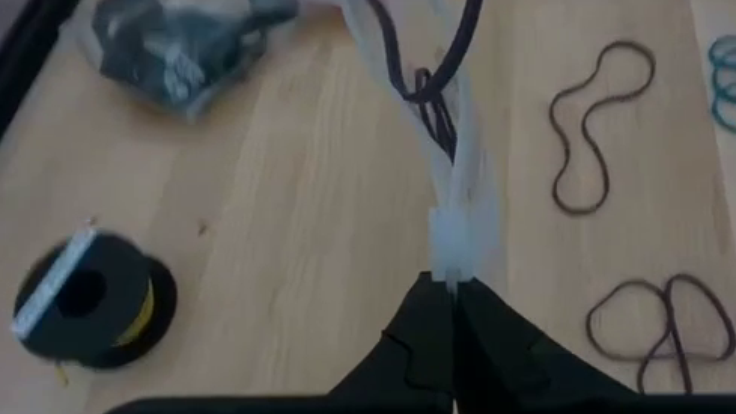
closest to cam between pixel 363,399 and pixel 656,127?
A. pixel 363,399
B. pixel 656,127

A

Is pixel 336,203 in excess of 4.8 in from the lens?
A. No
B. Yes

B

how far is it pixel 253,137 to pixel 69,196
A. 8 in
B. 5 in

B

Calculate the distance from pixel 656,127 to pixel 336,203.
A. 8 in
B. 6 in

A

